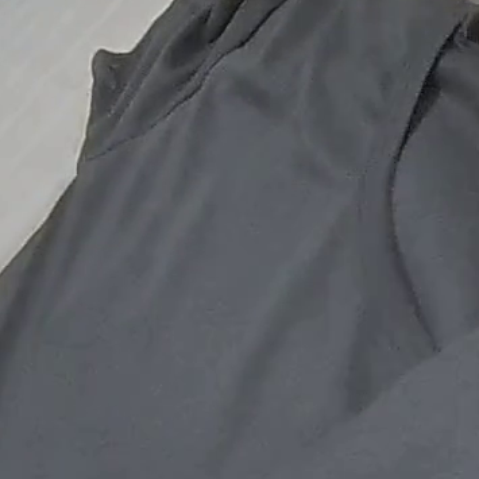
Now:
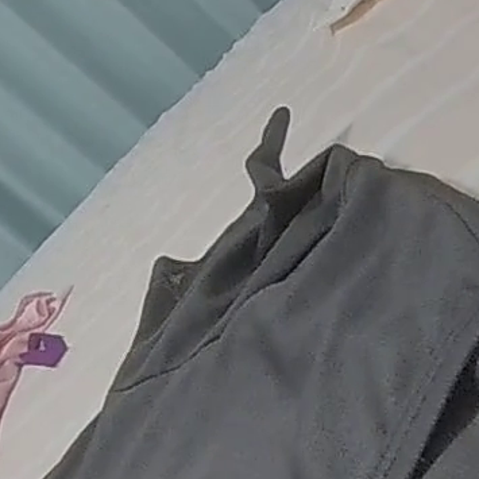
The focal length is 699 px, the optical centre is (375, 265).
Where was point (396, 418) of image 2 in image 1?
[385, 105]
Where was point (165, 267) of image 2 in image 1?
[105, 60]
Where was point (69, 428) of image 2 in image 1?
[30, 209]
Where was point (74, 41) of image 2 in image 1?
out of view
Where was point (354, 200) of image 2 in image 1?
out of view
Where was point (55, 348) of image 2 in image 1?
out of view
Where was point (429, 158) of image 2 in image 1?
out of view
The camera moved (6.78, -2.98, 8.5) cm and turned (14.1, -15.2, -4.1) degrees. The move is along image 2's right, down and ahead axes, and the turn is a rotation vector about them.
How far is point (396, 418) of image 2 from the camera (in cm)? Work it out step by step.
In image 1: (385, 105)
Lens distortion: small
With the camera's turn undone = (385, 105) rotated by (-14.1, 15.2, 4.1) degrees = (579, 286)
Parallax in x = 579 - 396 = 183 px
Pixels from centre = 579 - 375 = 204 px
Depth = (focal length · move right - pixels from centre · move ahead) / parallax = (699 · 6.78 - 204 · 8.5) / 183 = (4739.22 - 1734) / 183 = 3005.22 / 183 = 16.4 cm
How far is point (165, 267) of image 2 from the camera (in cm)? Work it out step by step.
In image 1: (105, 60)
Lens distortion: too large to triangulate
Depth by eye ≈ 37.4 cm
